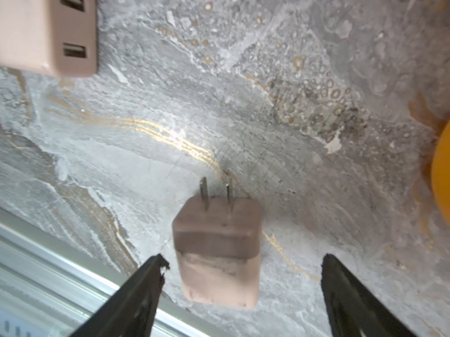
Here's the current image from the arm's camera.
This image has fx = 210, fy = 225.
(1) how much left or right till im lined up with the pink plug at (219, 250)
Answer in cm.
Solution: left by 1.3cm
